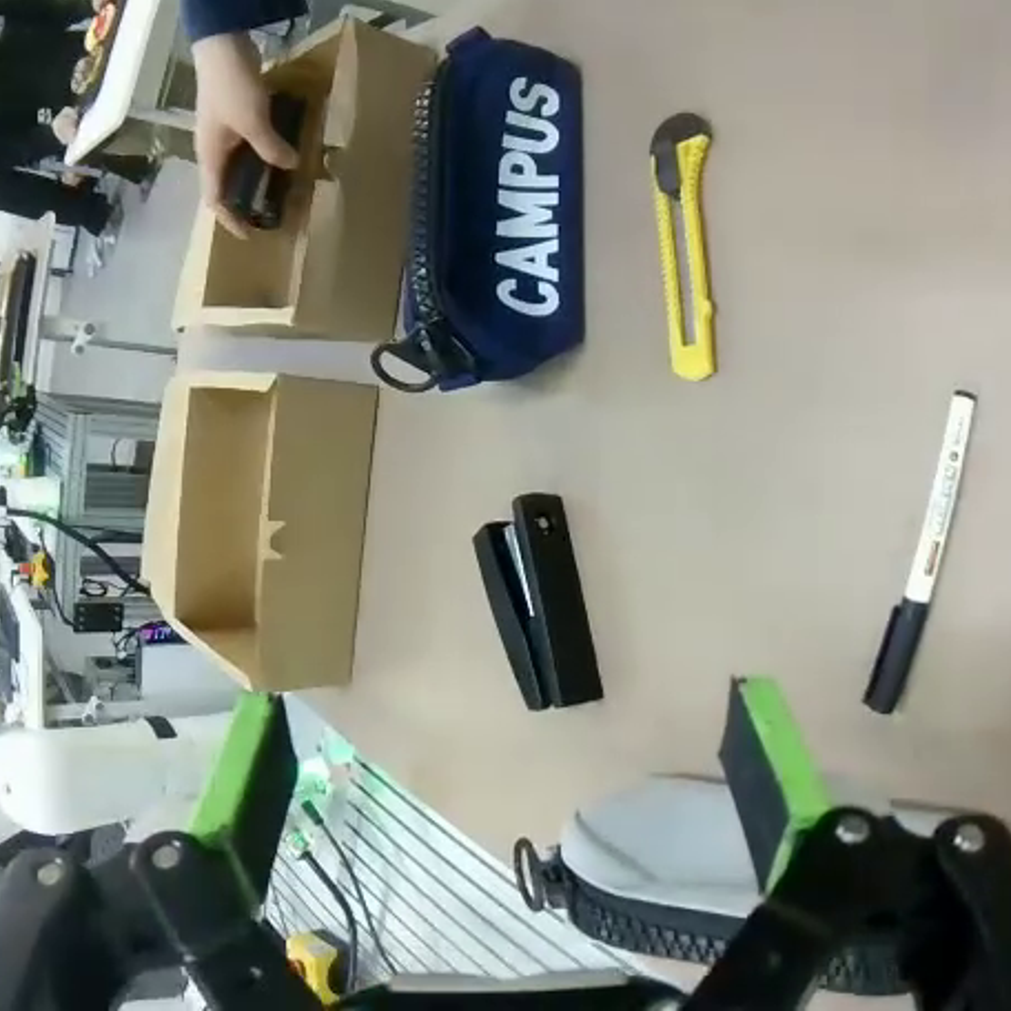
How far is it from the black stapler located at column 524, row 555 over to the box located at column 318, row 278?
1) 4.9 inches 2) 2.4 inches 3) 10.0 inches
3
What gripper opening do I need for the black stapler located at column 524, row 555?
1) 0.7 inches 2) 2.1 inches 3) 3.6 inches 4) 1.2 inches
2
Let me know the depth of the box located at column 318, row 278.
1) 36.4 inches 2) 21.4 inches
2
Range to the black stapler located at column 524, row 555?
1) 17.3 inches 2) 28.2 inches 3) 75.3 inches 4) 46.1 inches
1
